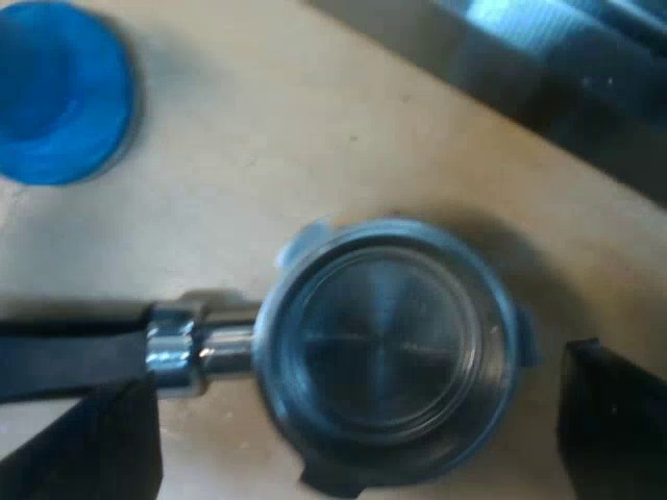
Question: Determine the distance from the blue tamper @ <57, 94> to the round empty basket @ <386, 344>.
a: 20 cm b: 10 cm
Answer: b

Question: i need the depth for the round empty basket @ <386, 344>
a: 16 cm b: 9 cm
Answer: a

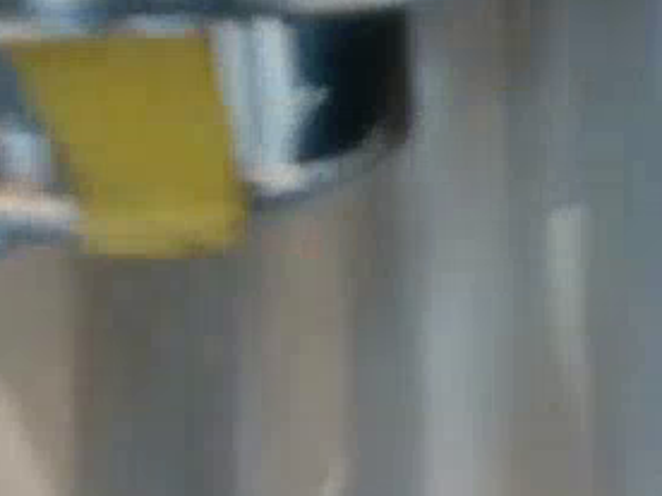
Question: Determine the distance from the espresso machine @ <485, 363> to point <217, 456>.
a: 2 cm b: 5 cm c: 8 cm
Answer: b

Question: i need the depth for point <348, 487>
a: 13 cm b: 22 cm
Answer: b

